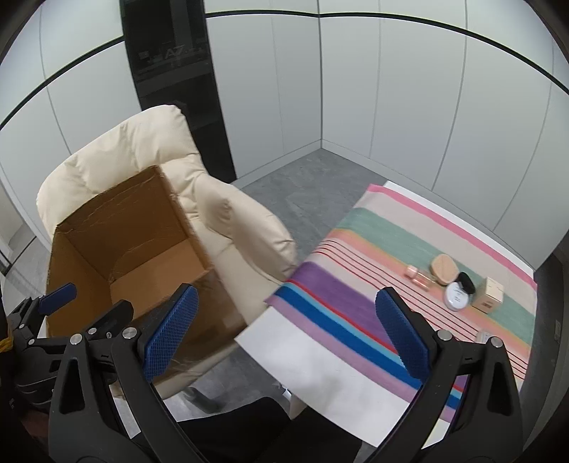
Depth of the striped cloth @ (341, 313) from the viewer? About 330 mm from the camera.
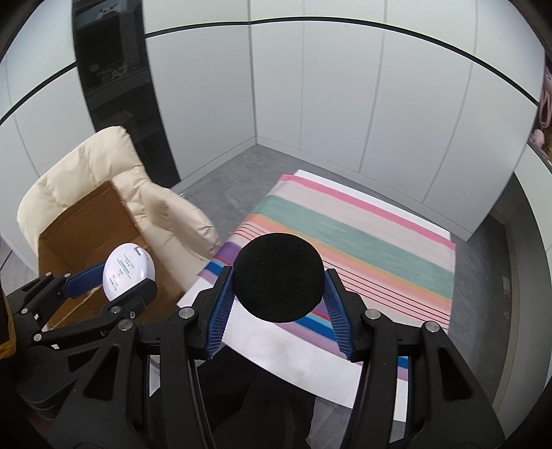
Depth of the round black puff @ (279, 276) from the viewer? About 113 mm from the camera.
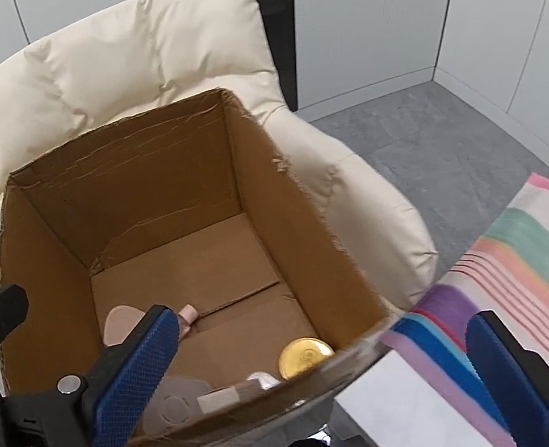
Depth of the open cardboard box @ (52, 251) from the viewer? About 371 mm from the camera.
